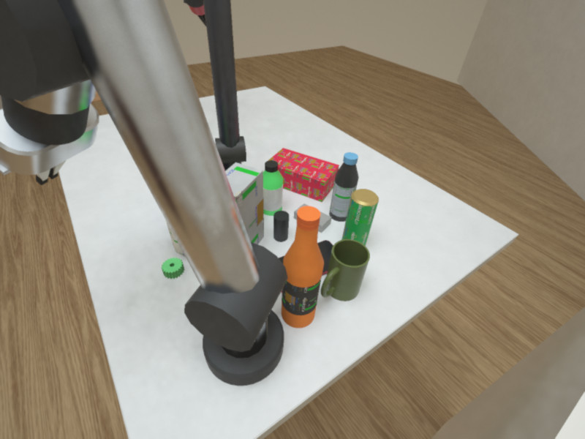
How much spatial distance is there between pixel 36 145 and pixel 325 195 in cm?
59.8

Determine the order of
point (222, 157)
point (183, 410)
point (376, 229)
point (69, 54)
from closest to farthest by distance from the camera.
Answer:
point (69, 54), point (183, 410), point (222, 157), point (376, 229)

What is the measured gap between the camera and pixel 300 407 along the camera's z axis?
0.450m

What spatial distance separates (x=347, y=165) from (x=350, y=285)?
0.837 feet

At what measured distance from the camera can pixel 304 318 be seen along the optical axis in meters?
0.506

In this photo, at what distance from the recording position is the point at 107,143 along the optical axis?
3.154ft

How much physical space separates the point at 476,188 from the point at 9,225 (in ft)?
10.866

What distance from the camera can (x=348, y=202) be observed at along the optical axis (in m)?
0.698

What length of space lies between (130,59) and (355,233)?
0.498 metres

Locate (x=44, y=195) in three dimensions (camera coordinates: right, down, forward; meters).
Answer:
(-1.738, -0.166, 2.156)

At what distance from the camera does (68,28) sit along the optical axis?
202mm

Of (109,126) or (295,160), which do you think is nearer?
(295,160)

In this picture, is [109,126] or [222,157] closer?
[222,157]

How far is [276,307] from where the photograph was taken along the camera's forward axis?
0.552m

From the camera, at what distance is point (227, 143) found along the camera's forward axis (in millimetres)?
666

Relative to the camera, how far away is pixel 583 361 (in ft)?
1.180

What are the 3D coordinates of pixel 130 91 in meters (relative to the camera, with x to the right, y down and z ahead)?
(-0.117, -0.092, 0.223)
